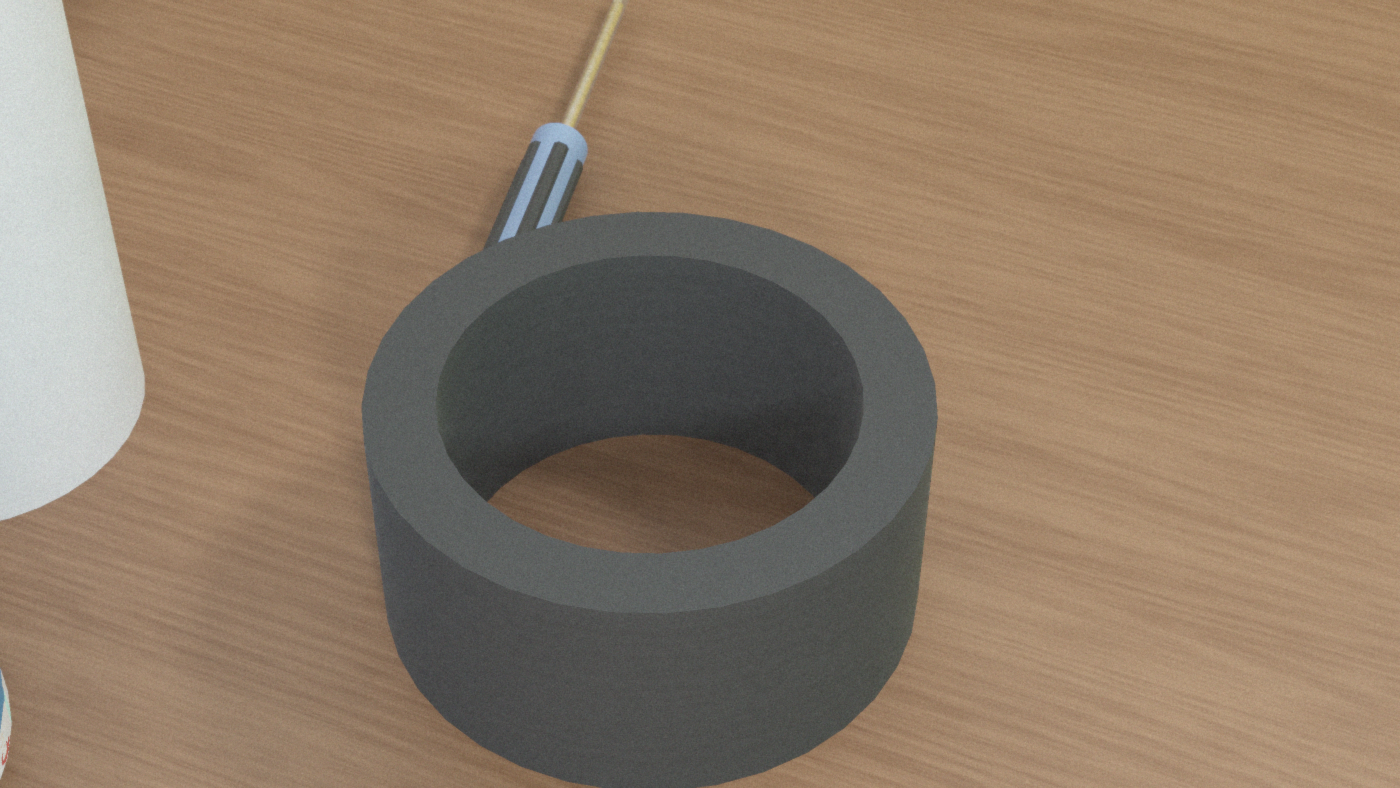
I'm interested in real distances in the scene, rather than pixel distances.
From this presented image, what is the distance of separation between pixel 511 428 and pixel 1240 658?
0.146 meters

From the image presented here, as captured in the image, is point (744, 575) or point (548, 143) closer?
point (744, 575)

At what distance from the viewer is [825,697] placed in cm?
40.5

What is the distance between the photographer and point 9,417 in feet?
1.432

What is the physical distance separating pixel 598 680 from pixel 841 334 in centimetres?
8.1

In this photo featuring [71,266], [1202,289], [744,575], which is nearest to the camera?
[744,575]

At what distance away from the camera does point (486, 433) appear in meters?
0.445

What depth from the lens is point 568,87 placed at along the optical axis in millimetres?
555

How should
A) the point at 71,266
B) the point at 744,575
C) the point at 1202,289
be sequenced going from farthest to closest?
the point at 1202,289, the point at 71,266, the point at 744,575

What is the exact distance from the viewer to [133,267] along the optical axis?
1.661ft

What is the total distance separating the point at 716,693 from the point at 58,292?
5.77 inches

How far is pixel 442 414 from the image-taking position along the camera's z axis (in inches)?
16.46

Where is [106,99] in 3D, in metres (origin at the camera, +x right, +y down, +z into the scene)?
(-0.142, -0.070, 0.550)

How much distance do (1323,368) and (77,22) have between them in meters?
0.312

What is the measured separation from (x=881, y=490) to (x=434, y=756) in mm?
94

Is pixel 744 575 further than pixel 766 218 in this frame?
No

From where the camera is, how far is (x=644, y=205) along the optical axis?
523 mm

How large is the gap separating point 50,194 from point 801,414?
0.480ft

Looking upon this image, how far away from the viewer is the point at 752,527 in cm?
45.2

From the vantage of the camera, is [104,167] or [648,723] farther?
[104,167]

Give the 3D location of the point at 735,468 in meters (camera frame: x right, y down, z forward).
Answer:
(0.007, 0.015, 0.463)

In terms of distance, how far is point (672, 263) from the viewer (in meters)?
0.438

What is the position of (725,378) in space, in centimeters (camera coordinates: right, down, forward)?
(0.5, -0.3, 45.5)
